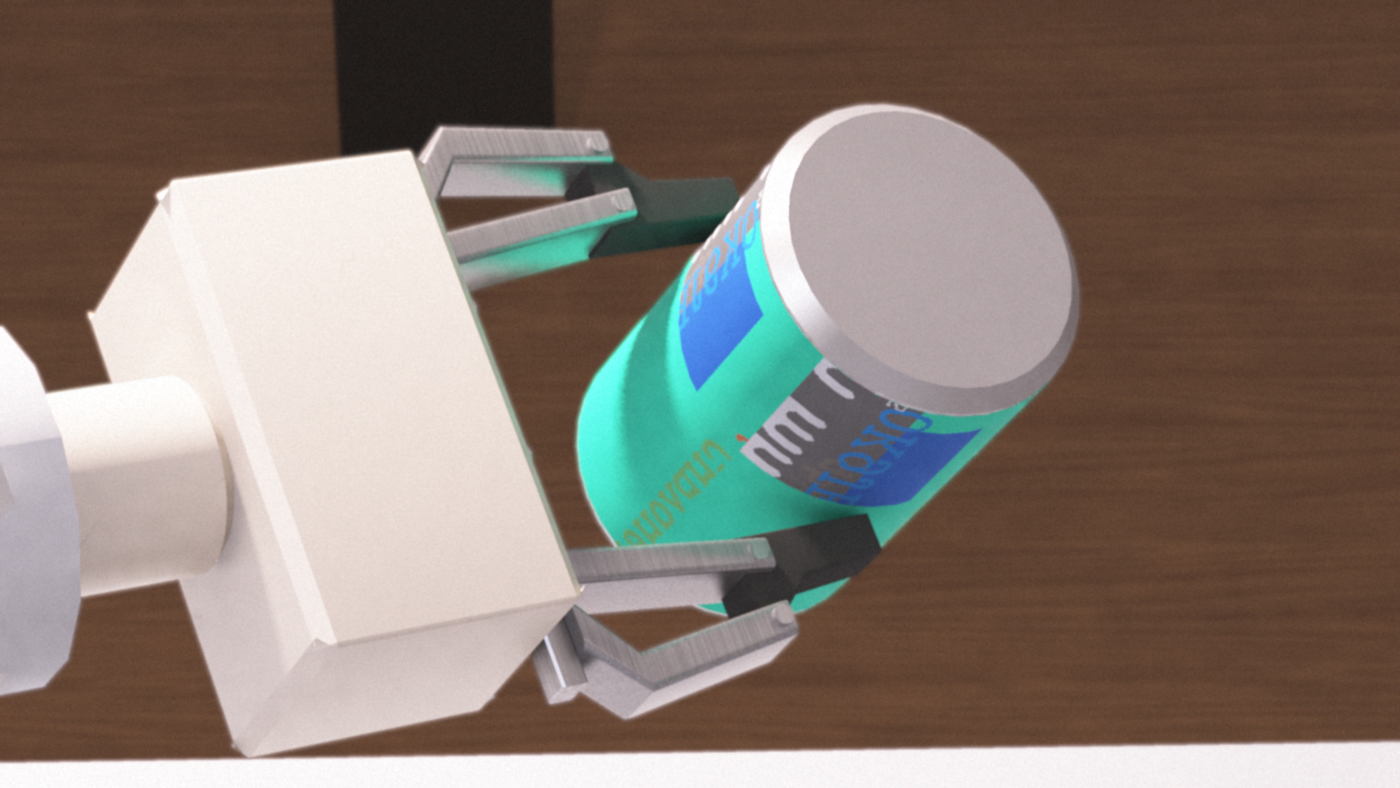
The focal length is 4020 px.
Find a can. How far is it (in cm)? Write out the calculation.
Location: (834, 341)
Endpoints: (694, 256), (957, 471)
Span in the image = √((957 − 694)² + (471 − 256)²) = 340 px
Actual span ≈ 7.2 cm
Depth = focal length × actual span ÷ span in the image = 4020 × 7.2 ÷ 340 = 85.1 cm
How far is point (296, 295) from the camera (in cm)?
80.0
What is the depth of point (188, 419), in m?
0.786
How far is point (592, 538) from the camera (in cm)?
233.3
